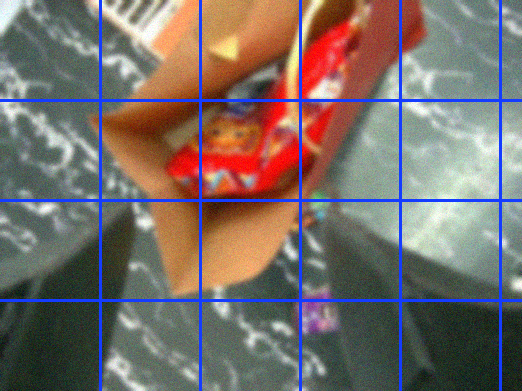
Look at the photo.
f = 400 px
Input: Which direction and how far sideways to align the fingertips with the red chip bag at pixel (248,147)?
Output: Right by 15 mm.
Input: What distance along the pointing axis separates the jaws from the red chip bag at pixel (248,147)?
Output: 133 mm.
